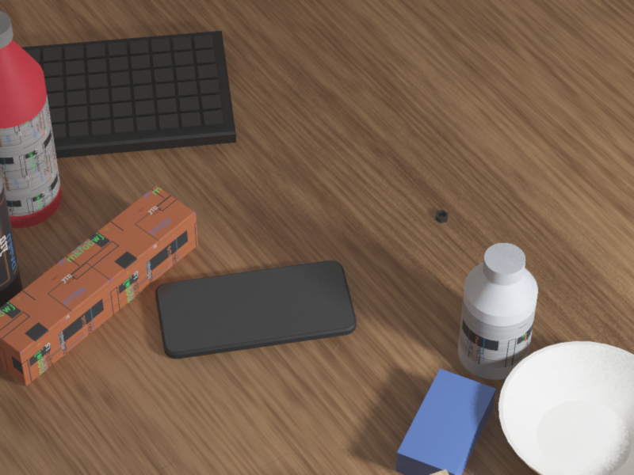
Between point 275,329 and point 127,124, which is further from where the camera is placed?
point 127,124

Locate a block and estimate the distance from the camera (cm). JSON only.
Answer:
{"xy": [446, 426], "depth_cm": 132.7}

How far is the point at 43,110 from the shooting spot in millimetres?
1413

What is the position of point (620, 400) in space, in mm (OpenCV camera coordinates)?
(227, 122, 1361)

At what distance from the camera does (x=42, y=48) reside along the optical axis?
63.13 inches

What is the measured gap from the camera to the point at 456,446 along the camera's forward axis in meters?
1.32

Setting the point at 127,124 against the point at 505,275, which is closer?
the point at 505,275

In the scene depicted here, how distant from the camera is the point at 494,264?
4.314 feet

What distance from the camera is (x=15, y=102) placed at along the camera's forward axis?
138.3 cm

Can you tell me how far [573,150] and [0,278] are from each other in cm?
49.7

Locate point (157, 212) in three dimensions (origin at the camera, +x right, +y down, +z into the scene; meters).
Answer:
(-0.126, -0.020, 1.440)

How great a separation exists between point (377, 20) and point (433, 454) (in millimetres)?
490

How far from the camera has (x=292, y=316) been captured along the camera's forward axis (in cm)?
141.4

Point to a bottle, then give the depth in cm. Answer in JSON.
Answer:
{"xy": [497, 313], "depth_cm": 132.7}

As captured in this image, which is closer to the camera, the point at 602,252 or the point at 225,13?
the point at 602,252

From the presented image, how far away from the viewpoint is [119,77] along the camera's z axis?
1576mm

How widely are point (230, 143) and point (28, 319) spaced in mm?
270

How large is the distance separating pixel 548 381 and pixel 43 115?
44.0cm

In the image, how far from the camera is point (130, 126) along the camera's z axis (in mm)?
1537
